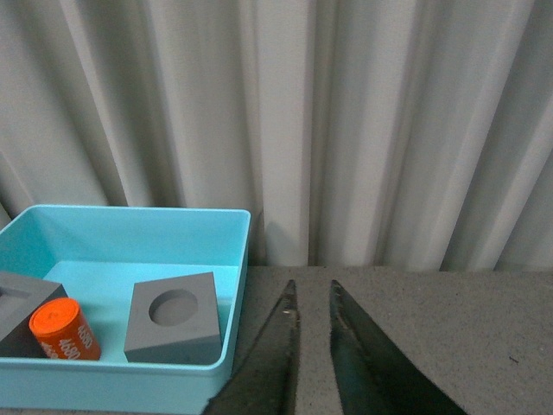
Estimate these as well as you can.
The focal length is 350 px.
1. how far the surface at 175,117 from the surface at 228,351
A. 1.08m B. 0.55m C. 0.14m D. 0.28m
D.
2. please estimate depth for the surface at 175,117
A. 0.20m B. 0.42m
B.
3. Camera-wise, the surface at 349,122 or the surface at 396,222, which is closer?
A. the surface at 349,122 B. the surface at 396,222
A.
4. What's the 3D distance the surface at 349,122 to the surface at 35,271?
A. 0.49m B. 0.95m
A.
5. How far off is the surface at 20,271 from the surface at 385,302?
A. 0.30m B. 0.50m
B.
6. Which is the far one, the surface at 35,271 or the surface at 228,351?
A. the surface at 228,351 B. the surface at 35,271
B.
